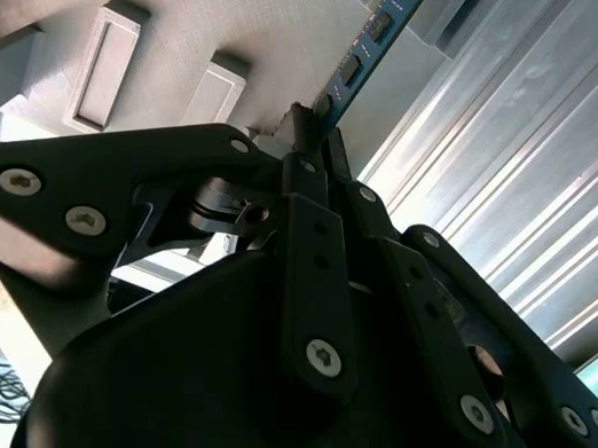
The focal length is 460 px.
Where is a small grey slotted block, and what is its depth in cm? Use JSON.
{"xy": [120, 21], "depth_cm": 18.0}
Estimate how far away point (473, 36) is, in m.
0.198
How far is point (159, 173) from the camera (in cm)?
9.6
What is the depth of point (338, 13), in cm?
18.9
